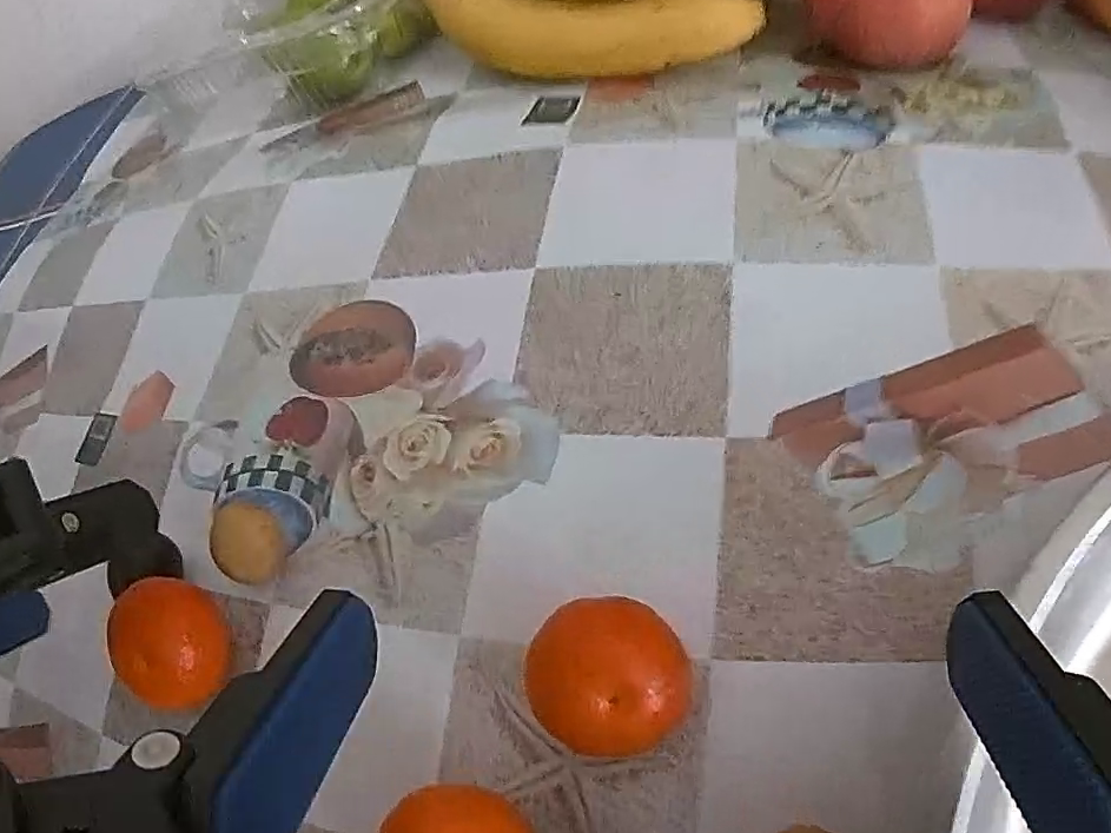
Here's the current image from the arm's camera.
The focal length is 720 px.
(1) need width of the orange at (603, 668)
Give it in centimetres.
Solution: That'd be about 3.6 centimetres.
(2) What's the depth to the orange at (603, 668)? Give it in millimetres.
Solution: Roughly 142 millimetres from the viewpoint.
